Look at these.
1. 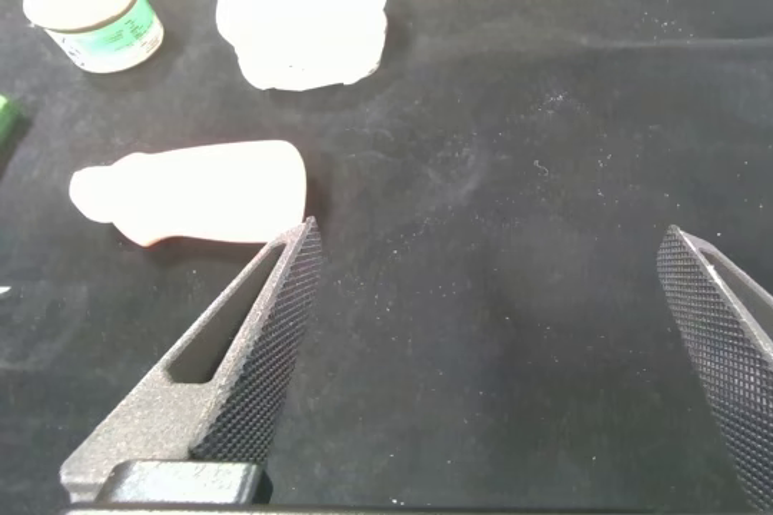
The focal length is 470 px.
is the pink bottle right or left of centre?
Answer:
left
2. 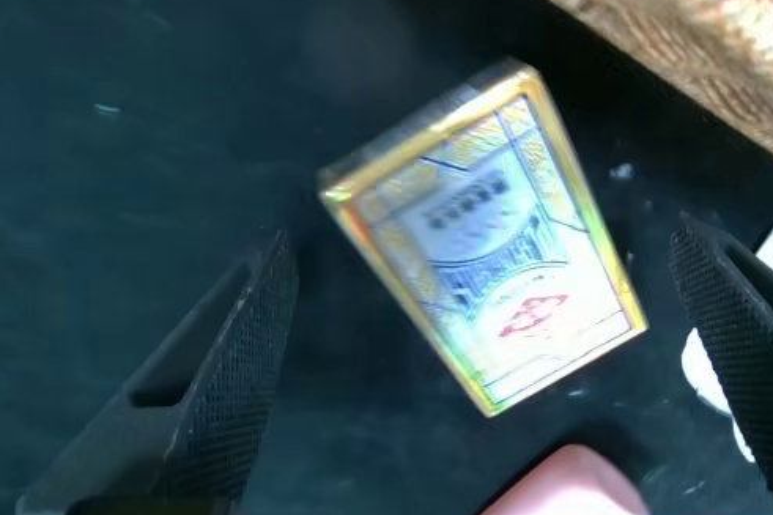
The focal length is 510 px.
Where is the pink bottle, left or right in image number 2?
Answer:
right
